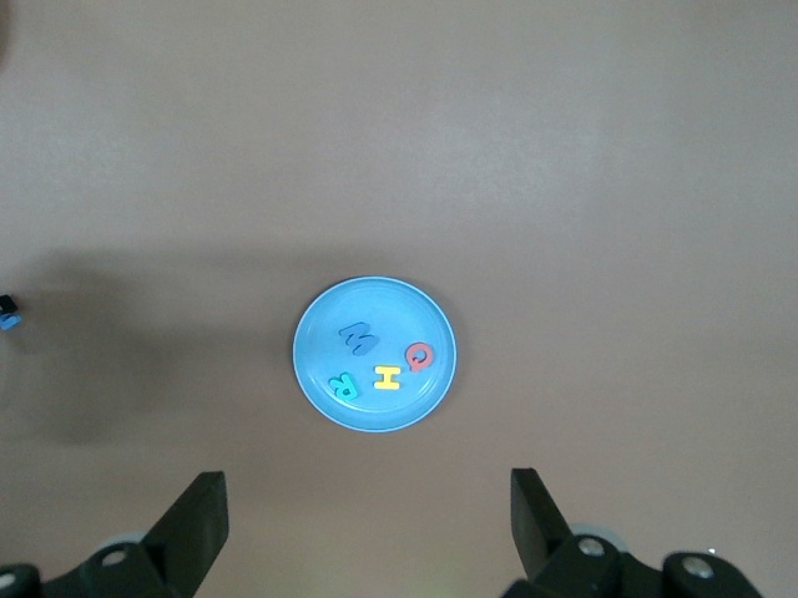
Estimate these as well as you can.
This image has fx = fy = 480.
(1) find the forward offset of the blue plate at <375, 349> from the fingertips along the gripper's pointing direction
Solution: 0.434 m
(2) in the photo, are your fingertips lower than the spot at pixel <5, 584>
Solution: no
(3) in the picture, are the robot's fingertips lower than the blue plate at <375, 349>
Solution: yes
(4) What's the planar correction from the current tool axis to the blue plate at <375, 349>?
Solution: left by 0.017 m; down by 0.051 m
